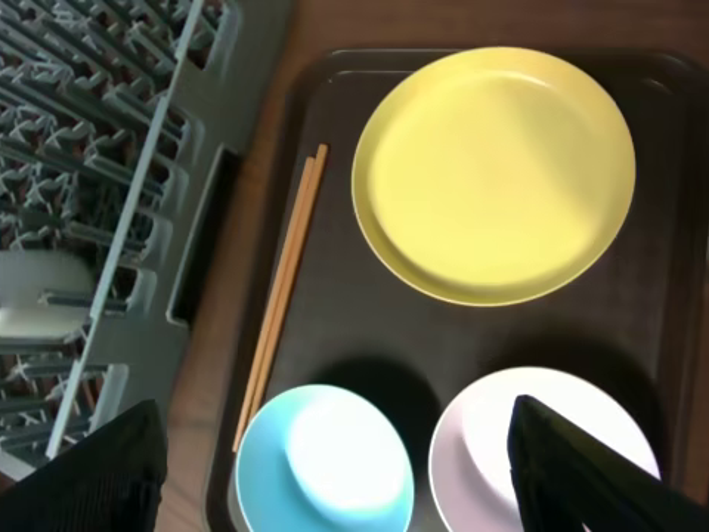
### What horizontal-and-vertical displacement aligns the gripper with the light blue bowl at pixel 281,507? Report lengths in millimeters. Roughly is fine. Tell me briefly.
Slide 34 mm left and 226 mm down.

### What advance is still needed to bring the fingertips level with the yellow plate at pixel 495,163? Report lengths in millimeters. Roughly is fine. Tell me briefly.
Still 273 mm.

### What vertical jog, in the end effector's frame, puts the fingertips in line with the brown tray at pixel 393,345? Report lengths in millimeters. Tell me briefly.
Shift 129 mm down.

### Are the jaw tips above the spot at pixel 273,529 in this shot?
Yes.

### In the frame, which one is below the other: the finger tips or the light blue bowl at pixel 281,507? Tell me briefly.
In the frame, the light blue bowl at pixel 281,507 is below the finger tips.

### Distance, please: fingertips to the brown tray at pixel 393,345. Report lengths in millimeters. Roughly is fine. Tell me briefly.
261 mm from the fingertips.

